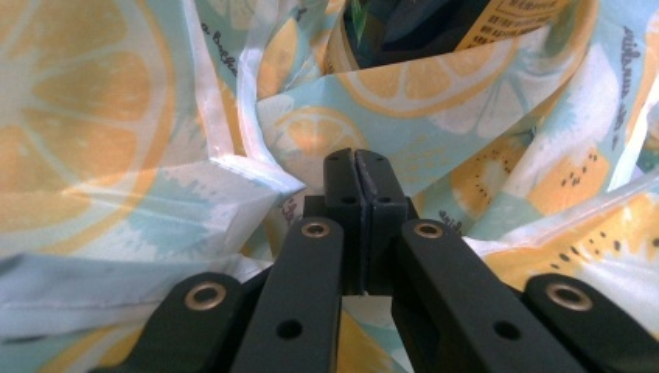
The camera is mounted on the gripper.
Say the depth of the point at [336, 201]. 84 mm
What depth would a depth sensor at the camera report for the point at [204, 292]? 61 mm
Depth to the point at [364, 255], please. 88 mm
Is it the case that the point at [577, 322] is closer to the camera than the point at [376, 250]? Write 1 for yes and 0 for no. 1
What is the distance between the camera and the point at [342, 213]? 83 mm
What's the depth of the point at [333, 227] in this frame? 76 mm
